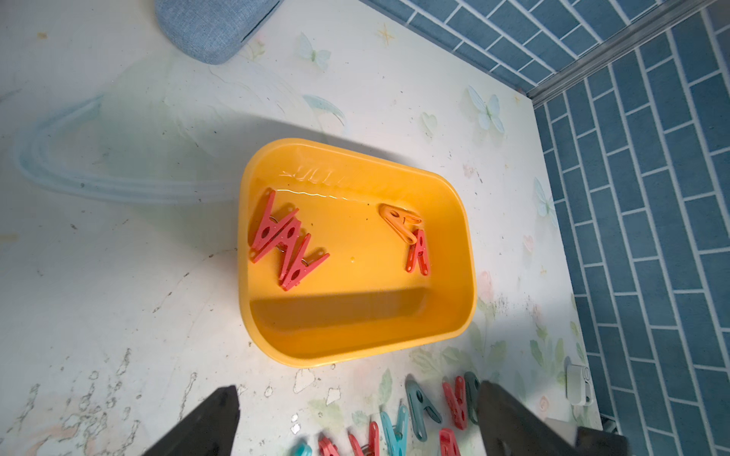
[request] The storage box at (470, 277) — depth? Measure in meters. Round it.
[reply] Roughly 0.29 meters.
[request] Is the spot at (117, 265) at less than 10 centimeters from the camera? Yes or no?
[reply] No.
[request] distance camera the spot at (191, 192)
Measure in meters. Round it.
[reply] Around 0.22 meters.
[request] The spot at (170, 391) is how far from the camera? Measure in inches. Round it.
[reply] That's 7 inches.
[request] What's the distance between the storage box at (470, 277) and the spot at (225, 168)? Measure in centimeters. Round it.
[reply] About 27 centimeters apart.
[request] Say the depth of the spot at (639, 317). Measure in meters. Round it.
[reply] Roughly 0.51 meters from the viewpoint.
